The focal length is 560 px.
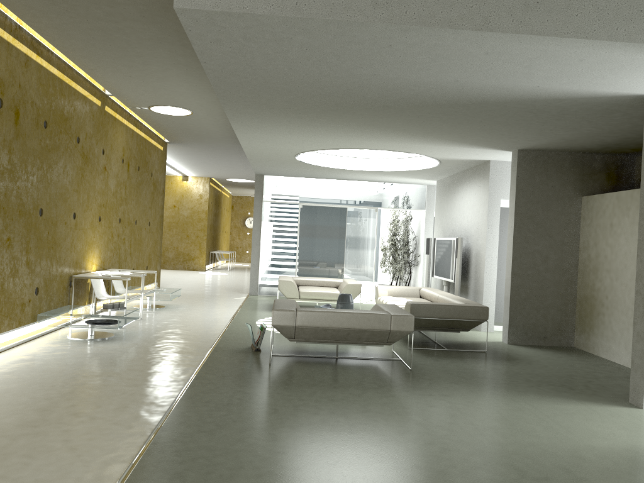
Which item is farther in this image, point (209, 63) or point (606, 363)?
point (606, 363)

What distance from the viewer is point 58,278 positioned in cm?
692

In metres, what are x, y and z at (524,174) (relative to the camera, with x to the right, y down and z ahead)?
(2.81, -0.93, 7.73)

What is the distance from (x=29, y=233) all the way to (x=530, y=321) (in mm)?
6418

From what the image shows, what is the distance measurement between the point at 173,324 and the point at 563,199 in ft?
18.8

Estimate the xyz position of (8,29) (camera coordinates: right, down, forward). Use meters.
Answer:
(-3.05, -2.06, 5.42)

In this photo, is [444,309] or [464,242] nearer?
[444,309]

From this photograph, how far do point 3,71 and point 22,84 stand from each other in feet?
1.26

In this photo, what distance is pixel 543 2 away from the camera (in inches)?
143

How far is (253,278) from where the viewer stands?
41.0 ft

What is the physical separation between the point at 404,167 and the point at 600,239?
4.07m

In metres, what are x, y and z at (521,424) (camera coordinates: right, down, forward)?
(1.49, 1.37, 4.17)

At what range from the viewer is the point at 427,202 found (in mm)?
12733

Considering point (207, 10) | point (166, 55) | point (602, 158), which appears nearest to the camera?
point (207, 10)

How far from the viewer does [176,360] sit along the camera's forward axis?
5.70m

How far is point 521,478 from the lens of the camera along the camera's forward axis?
3.19 m

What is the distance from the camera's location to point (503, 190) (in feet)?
28.8

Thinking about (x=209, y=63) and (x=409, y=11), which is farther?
(x=209, y=63)

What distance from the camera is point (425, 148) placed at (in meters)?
8.05

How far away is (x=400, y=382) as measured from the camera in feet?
17.3

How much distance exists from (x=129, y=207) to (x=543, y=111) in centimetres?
712

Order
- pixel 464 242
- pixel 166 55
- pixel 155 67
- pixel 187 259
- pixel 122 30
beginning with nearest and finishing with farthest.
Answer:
pixel 122 30, pixel 166 55, pixel 155 67, pixel 464 242, pixel 187 259

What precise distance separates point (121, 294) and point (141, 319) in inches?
57.7
